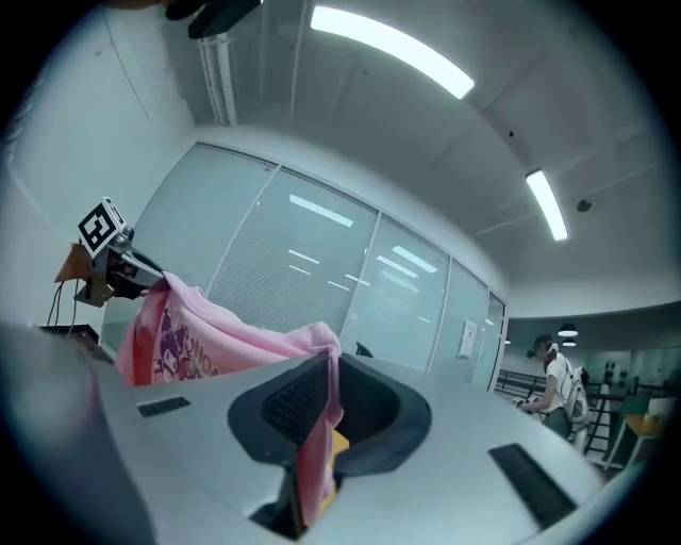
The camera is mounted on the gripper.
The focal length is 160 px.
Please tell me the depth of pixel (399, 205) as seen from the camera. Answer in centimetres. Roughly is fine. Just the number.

164

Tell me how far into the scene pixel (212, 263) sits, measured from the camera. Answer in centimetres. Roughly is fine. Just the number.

104

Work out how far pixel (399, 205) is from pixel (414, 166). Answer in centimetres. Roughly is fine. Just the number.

82

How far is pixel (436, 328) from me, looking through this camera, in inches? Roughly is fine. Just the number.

61

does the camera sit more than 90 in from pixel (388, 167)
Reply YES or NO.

NO

